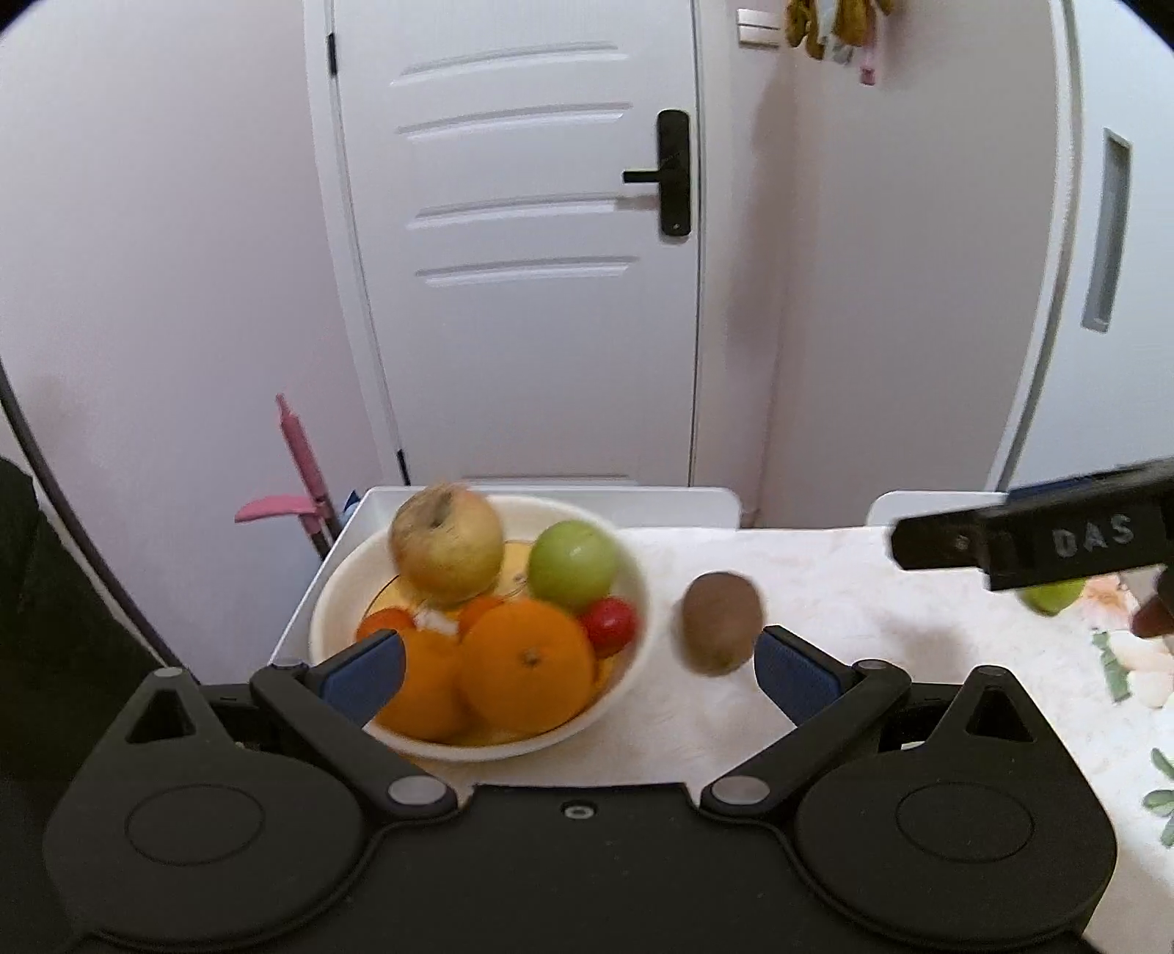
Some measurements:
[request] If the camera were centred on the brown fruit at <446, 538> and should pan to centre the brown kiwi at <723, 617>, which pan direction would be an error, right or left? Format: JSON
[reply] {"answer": "left"}
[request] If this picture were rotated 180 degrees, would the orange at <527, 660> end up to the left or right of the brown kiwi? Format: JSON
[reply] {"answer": "right"}
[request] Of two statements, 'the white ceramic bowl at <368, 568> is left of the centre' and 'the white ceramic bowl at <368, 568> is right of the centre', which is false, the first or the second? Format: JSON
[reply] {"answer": "the second"}
